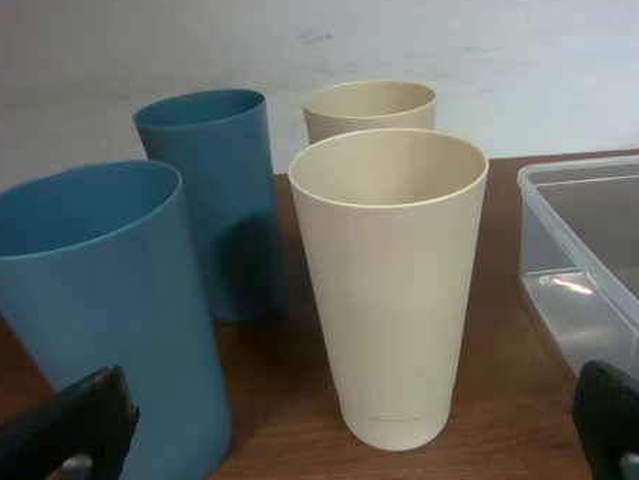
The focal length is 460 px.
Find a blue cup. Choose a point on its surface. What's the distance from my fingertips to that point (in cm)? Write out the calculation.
Where the fingertips would meet: pixel (354, 388), depth ≈ 9.5 cm
Blue cup: pixel (204, 128), depth ≈ 28.2 cm
Ahead = object depth - fingertip depth = 28.2 - 9.5 = 18.7 cm
Right of the fingertips ≈ -9.3 cm
Down from the fingertips ≈ -9.2 cm
Distance = √(ahead² + right² + down²) = √(18.7² + (-9.3)² + (-9.2)²) = 22.8 cm
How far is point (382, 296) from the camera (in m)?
0.199
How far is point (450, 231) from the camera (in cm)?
18.6
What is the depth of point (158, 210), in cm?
18.2
